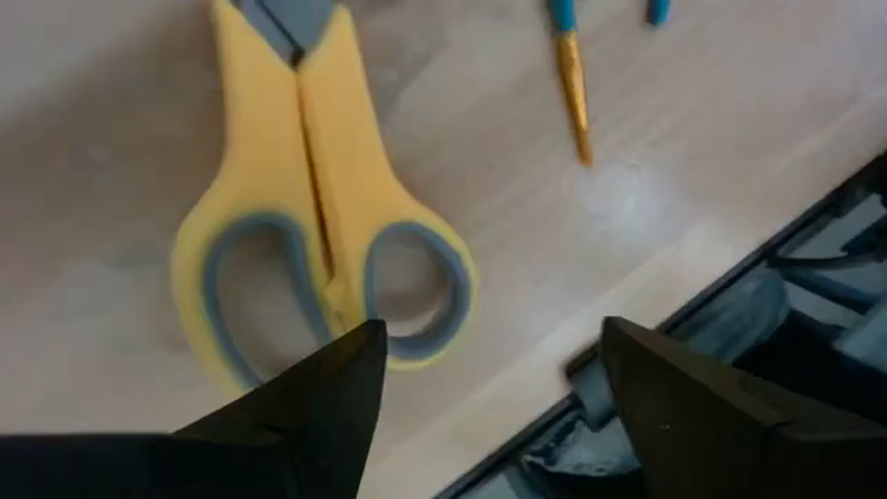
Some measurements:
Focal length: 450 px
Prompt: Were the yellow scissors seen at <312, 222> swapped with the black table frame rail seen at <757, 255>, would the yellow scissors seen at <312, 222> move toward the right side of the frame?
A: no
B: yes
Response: B

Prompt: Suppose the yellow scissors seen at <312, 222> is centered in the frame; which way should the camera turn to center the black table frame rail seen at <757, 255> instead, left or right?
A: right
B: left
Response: A

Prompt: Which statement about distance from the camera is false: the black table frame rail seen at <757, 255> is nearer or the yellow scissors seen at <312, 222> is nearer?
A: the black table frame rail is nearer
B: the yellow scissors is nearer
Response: A

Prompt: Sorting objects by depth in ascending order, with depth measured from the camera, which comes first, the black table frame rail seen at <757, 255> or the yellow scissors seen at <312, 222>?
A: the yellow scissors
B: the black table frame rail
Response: A

